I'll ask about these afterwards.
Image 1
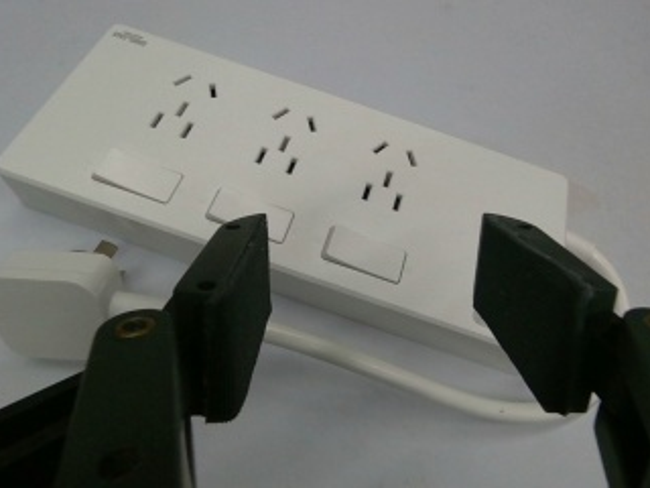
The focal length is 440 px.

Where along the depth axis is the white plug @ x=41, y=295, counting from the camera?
I'd estimate 5.3 in.
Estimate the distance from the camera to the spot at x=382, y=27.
Around 10.0 in.
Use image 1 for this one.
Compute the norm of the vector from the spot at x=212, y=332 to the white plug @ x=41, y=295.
Just about 3.5 in.
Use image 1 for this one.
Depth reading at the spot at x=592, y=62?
10.3 in or so.
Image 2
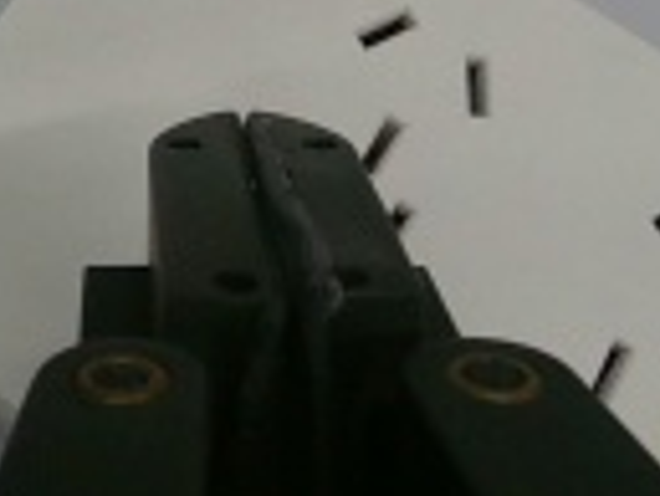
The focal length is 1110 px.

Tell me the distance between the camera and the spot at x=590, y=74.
I'd estimate 5.9 in.
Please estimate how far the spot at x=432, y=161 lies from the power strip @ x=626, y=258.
Estimated: 1.1 in.
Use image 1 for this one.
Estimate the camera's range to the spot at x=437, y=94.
Approximately 9.3 in.
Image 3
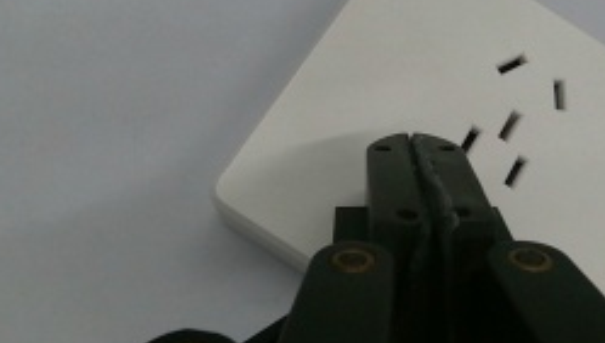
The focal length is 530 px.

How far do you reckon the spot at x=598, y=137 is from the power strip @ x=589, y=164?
Straight line: 0.3 in.
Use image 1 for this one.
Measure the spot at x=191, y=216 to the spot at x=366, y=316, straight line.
I'd say 2.9 in.
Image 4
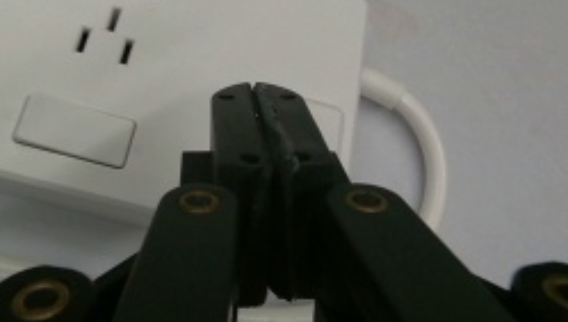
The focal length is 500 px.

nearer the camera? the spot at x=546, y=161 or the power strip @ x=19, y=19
It's the power strip @ x=19, y=19.
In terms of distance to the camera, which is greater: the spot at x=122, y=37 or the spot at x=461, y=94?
Probably the spot at x=461, y=94.
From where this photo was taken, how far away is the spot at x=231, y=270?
Looks like 2.4 in.
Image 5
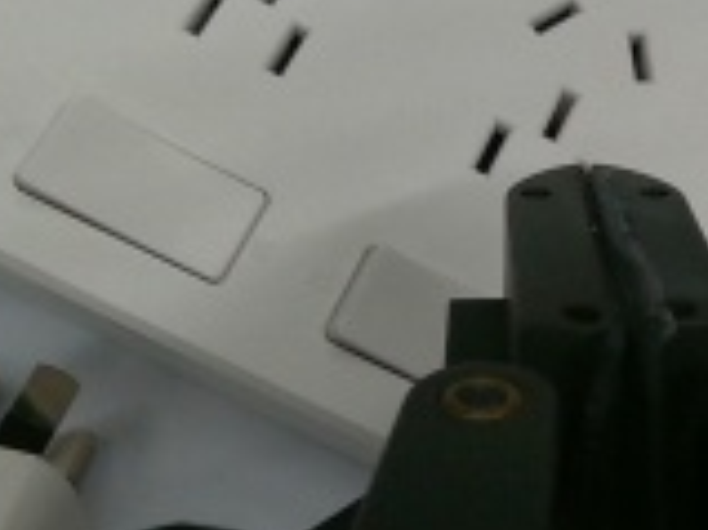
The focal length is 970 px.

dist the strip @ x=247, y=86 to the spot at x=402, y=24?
The distance is about 0.9 in.
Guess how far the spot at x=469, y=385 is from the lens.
I'd say 3.0 in.
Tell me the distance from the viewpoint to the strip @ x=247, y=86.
I'd say 5.3 in.
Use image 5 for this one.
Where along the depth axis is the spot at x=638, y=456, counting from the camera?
Somewhere near 3.1 in.
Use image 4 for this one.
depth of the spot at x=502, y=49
That's 8.2 in.
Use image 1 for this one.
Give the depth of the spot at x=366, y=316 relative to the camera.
Estimated at 6.5 in.
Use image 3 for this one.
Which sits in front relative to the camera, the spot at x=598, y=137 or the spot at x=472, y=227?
The spot at x=472, y=227 is in front.
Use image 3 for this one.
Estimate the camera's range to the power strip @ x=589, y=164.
4.6 in or so.
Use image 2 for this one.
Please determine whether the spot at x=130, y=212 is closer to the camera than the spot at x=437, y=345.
no
